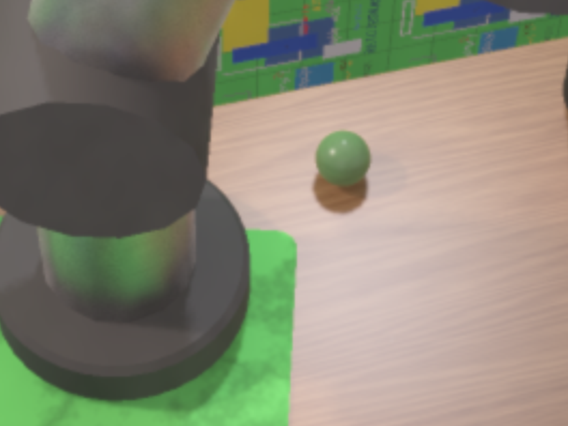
> What distance separates the spot at pixel (44, 317) from the camera?
A: 3892 mm B: 957 mm C: 7846 mm D: 1930 mm
B
> What distance separates the ball located at (343, 158) from the camera?
A: 2171 mm B: 1026 mm
B
> What distance separates the spot at pixel (35, 252) from the camera?
A: 1418 mm B: 467 mm C: 676 mm D: 979 mm
D
> What distance separates the spot at pixel (136, 13) from the camera?
A: 170 mm B: 278 mm C: 742 mm D: 454 mm
C
> What distance separates the spot at pixel (57, 179) from the camera?
A: 536 mm B: 816 mm C: 232 mm D: 353 mm
B
> What distance separates the spot at pixel (89, 377) from the camera?
A: 512 mm B: 947 mm
B
